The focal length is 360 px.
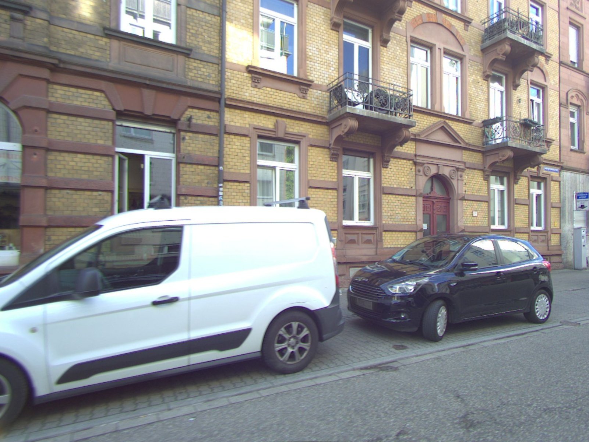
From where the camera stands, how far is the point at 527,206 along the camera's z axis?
1402cm

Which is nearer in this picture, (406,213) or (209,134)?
(209,134)

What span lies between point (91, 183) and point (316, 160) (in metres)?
5.22

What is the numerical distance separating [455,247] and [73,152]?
726 cm

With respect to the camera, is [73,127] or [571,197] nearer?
[73,127]

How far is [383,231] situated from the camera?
1066cm

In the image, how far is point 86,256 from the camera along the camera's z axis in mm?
3282

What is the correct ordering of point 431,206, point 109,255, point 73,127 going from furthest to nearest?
point 431,206 → point 73,127 → point 109,255

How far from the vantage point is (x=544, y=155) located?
1468 cm

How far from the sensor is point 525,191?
1395cm

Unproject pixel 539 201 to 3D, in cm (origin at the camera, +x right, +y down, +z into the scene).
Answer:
(1033, -80, 1473)

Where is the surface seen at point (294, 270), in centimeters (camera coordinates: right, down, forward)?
(1, 53, 404)

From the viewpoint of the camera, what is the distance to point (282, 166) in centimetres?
945

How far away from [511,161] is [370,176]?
6.78m

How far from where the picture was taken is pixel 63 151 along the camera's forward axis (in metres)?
7.16

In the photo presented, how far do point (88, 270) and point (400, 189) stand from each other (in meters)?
9.30

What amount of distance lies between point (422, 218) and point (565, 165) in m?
7.46

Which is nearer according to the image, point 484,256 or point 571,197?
point 484,256

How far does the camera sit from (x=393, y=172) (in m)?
10.9

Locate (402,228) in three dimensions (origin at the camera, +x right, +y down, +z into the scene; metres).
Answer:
(3.30, 0.22, 10.90)

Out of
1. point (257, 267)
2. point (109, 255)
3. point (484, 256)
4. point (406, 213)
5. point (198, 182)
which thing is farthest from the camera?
point (406, 213)

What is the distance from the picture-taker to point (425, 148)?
1152 cm

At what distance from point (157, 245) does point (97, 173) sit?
15.4ft
